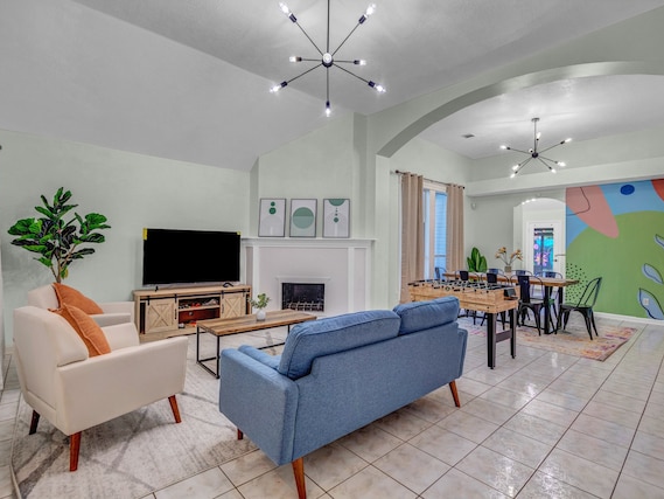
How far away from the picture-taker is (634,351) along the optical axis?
14.1 feet

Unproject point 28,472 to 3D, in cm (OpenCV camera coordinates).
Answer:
(-176, 130, 207)

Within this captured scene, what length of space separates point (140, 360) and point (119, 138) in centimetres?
363

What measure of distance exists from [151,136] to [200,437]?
160 inches

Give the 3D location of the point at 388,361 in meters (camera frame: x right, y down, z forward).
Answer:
(0.37, 0.73, 2.22)

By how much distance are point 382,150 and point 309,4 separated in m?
2.74

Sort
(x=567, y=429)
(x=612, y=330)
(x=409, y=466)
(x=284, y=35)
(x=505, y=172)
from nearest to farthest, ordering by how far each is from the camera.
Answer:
1. (x=409, y=466)
2. (x=567, y=429)
3. (x=284, y=35)
4. (x=612, y=330)
5. (x=505, y=172)

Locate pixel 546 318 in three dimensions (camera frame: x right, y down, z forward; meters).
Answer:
(3.25, 1.04, 5.06)

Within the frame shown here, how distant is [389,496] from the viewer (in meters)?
1.83

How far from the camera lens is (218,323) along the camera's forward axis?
3.79 metres

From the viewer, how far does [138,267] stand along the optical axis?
16.4ft

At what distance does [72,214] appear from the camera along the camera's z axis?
4.56 meters

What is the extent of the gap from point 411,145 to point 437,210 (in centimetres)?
162

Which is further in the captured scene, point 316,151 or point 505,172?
point 505,172

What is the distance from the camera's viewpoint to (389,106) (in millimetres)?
5409

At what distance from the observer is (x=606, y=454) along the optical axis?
85.2 inches

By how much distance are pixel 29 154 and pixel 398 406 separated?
16.5 feet

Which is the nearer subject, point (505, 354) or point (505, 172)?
point (505, 354)

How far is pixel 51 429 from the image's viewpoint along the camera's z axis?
2557 mm

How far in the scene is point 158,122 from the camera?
4688 millimetres

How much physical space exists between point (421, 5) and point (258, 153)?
3466mm

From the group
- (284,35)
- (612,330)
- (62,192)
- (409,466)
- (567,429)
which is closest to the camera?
(409,466)

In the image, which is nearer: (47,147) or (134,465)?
(134,465)
